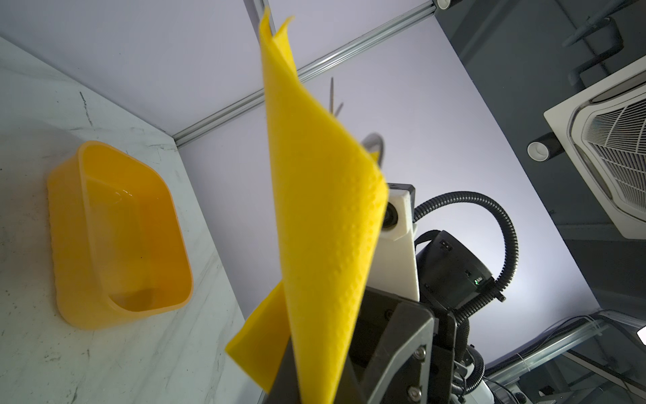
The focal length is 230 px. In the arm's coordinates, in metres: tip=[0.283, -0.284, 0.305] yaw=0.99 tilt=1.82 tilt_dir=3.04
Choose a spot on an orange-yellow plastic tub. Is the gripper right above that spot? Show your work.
Orange-yellow plastic tub: pixel (122, 270)
Spot straight below the gripper: (248, 370)
Gap right in the picture ~ -0.112 m
Gap up in the picture ~ 0.262 m
Picture right, in the arm's axes = (cos(yaw), sin(yaw)) = (cos(0.99), sin(0.99)) = (0.549, 0.836)
Picture up, in the arm's axes = (-sin(yaw), cos(yaw)) = (-0.836, 0.549)
Move = gap right * picture right + gap up * picture up = -0.112 * (0.549, 0.836) + 0.262 * (-0.836, 0.549) = (-0.281, 0.050) m
New position = tip + move = (0.283, -0.284) + (-0.281, 0.050) = (0.002, -0.234) m
Distance to move = sqrt((-0.281)**2 + 0.050**2) = 0.285 m
Lined up (within 0.02 m)? 0.285 >= 0.02, so no
